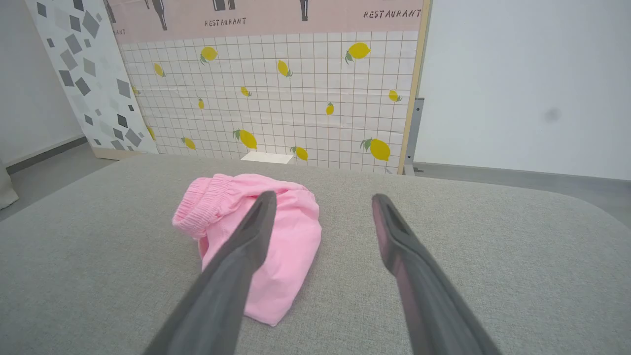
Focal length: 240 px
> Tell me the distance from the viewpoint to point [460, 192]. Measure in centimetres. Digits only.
42.7
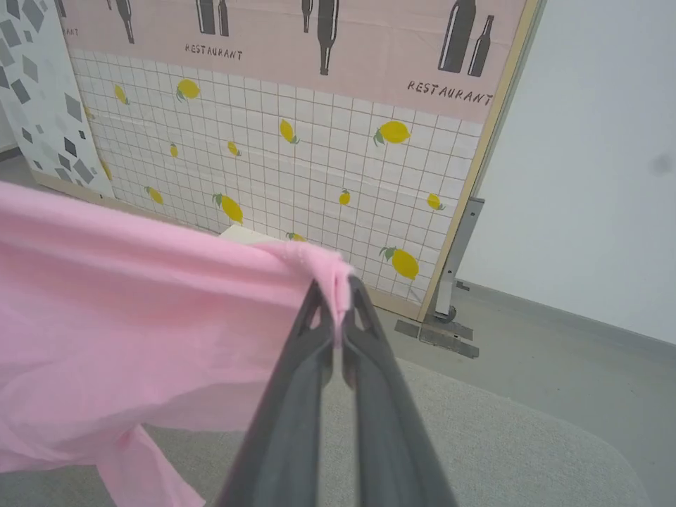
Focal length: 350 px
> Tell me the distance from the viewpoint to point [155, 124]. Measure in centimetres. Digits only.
107.4
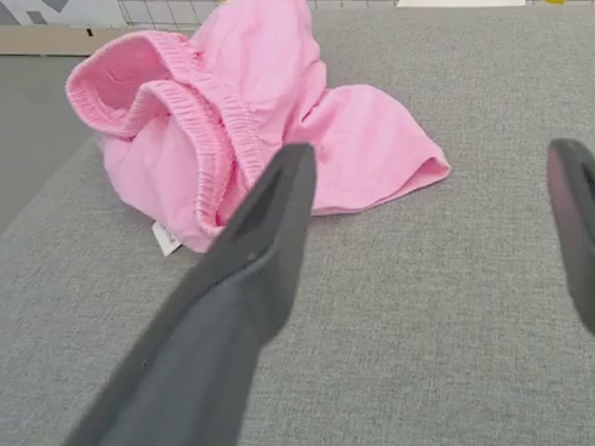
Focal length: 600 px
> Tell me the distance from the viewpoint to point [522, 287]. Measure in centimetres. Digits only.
26.4
